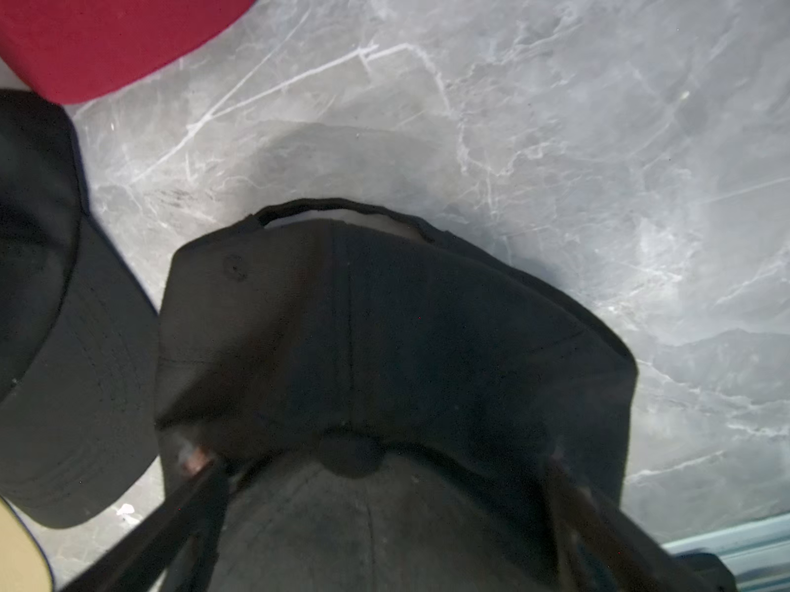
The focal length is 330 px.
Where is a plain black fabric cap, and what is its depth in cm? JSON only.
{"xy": [41, 323], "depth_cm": 17.2}
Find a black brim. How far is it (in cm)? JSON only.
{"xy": [60, 449], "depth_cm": 20.0}
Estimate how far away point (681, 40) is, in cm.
14.5
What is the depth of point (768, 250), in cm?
16.0
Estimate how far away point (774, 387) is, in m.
0.174
